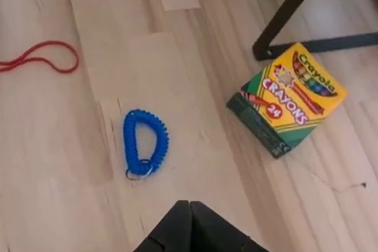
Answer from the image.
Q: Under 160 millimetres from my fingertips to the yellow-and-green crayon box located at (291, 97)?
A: No
